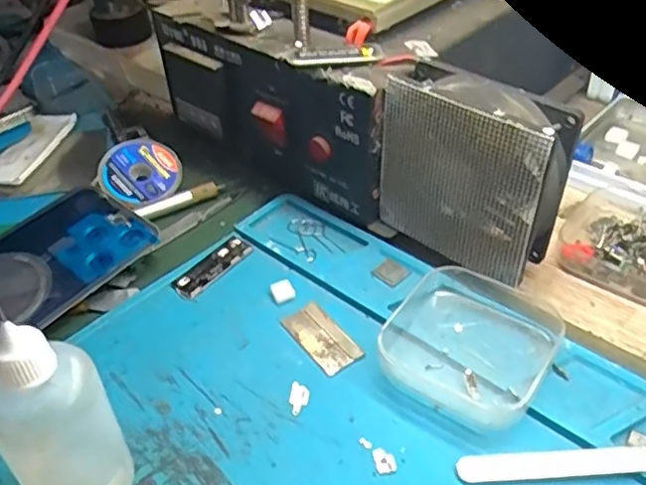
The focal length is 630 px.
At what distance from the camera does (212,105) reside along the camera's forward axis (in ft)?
1.164

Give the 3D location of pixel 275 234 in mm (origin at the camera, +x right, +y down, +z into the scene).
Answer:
(-25, -4, 332)

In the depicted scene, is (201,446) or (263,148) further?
(263,148)

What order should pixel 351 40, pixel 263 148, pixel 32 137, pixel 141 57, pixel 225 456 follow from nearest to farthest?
pixel 225 456 < pixel 351 40 < pixel 263 148 < pixel 32 137 < pixel 141 57

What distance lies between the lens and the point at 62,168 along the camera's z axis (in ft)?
1.334

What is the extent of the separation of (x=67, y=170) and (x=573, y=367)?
0.323m

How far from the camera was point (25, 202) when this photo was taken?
1.182 feet

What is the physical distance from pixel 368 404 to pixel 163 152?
8.06 inches

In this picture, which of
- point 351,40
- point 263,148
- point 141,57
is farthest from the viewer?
point 141,57

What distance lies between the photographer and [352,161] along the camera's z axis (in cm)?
30.4

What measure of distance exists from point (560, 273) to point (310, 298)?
122 millimetres

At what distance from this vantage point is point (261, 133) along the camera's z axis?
339mm

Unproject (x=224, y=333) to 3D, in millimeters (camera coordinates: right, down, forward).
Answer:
(-45, 41, 284)

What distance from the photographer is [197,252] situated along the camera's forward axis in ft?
1.075

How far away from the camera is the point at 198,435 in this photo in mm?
246

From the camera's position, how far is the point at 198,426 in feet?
0.815

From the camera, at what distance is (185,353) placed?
0.899 feet

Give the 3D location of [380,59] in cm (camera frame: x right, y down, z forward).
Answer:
(2.7, -8.5, 29.3)

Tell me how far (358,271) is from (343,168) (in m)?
0.051

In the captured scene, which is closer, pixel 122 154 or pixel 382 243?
pixel 382 243

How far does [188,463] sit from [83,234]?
0.473 feet

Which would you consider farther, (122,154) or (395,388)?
(122,154)

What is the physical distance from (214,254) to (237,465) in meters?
0.117
